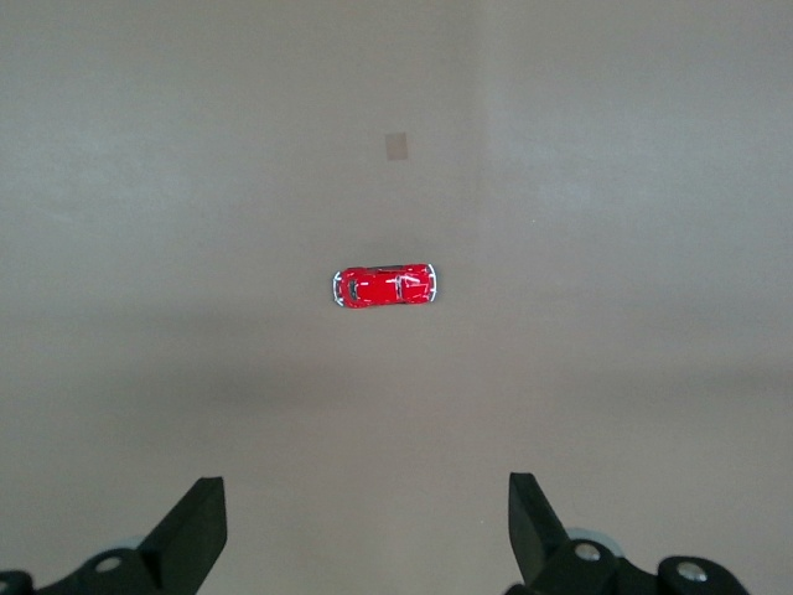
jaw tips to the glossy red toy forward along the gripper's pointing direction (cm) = 38
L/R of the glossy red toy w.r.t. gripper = right
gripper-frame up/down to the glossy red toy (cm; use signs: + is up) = 5
